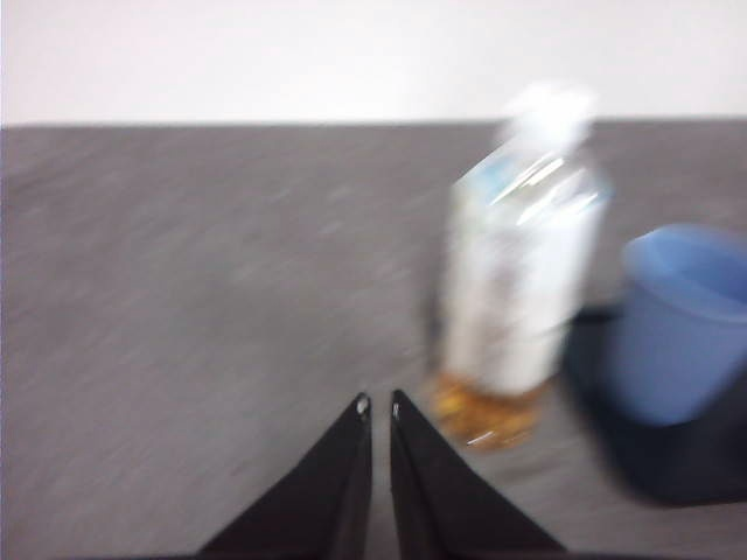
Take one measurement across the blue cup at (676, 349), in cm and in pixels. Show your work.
Physical size ≈ 12.5 cm
Edges: (676, 225), (676, 422)
Size in pixels = 422 - 225 = 197 px
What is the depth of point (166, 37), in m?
0.635
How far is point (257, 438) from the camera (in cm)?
33.3
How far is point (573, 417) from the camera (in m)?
0.354
